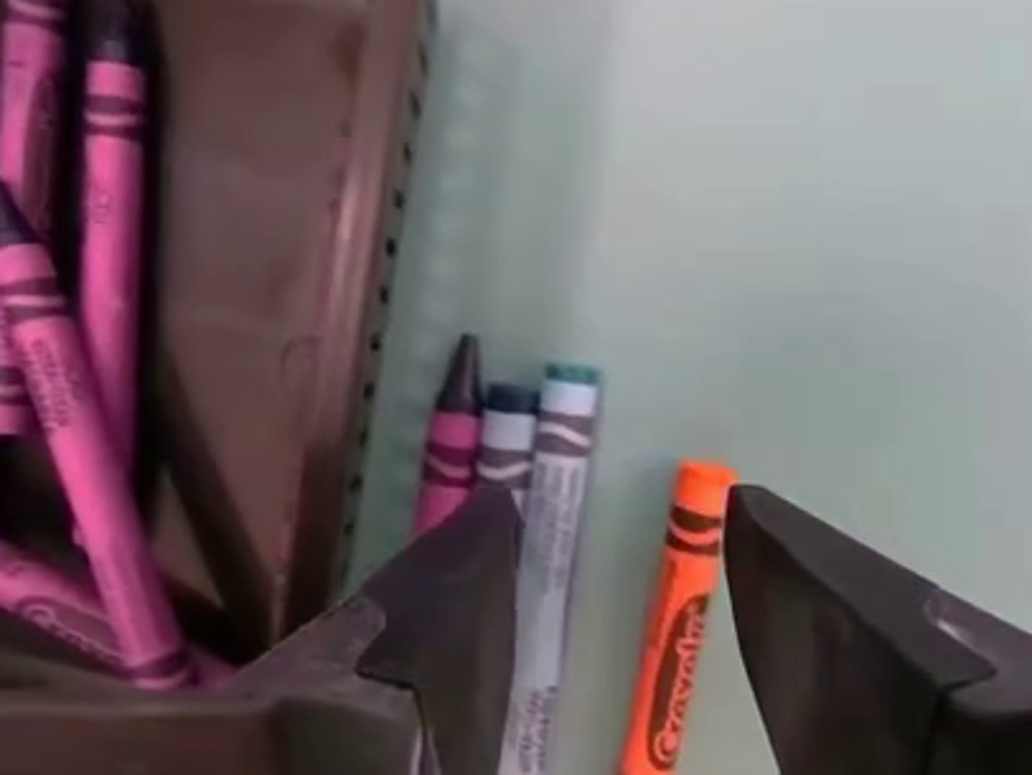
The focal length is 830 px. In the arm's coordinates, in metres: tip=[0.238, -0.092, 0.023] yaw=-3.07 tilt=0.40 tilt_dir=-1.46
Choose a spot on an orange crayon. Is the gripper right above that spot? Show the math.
Orange crayon: pixel (662, 651)
Where the gripper would land: (610, 510)
Gap right in the image ≈ 0.007 m
Gap up in the image ≈ -0.022 m
Image right, in the arm's axes = (cos(yaw), sin(yaw)) = (cos(-3.07), sin(-3.07)) = (-0.997, -0.072)
Image up, in the arm's axes = (-sin(yaw), cos(yaw)) = (0.072, -0.997)
Move = gap right × image right + gap up × image up = 0.007 × (-0.997, -0.072) + (-0.022) × (0.072, -0.997) = (-0.009, 0.021) m
Goal = tip + move = (0.238, -0.092) + (-0.009, 0.021) = (0.229, -0.071) m
Length of the move = √((-0.009)² + 0.021²) = 0.023 m
Lined up (within 0.02 m)? 0.023 ≥ 0.02, so no
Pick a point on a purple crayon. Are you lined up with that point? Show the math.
Purple crayon: pixel (453, 438)
Where the gripper would land: (610, 510)
Gap right in the image ≈ -0.024 m
Gap up in the image ≈ 0.012 m
Image right, in the arm's axes = (cos(yaw), sin(yaw)) = (cos(-3.07), sin(-3.07)) = (-0.997, -0.072)
Image up, in the arm's axes = (-sin(yaw), cos(yaw)) = (0.072, -0.997)
Move = gap right × image right + gap up × image up = -0.024 × (-0.997, -0.072) + 0.012 × (0.072, -0.997) = (0.025, -0.010) m
Goal = tip + move = (0.238, -0.092) + (0.025, -0.010) = (0.263, -0.102) m
Length of the move = √(0.025² + (-0.010)²) = 0.027 m
Lined up (within 0.02 m)? 0.027 ≥ 0.02, so no
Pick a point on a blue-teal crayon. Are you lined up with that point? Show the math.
Blue-teal crayon: pixel (542, 552)
Where the gripper would land: (610, 510)
Gap right in the image ≈ -0.010 m
Gap up in the image ≈ -0.006 m
Image right, in the arm's axes = (cos(yaw), sin(yaw)) = (cos(-3.07), sin(-3.07)) = (-0.997, -0.072)
Image up, in the arm's axes = (-sin(yaw), cos(yaw)) = (0.072, -0.997)
Move = gap right × image right + gap up × image up = -0.010 × (-0.997, -0.072) + (-0.006) × (0.072, -0.997) = (0.010, 0.007) m
Goal = tip + move = (0.238, -0.092) + (0.010, 0.007) = (0.248, -0.085) m
Length of the move = √(0.010² + 0.007²) = 0.012 m
Lined up (within 0.02 m)? 0.012 < 0.02, so yes
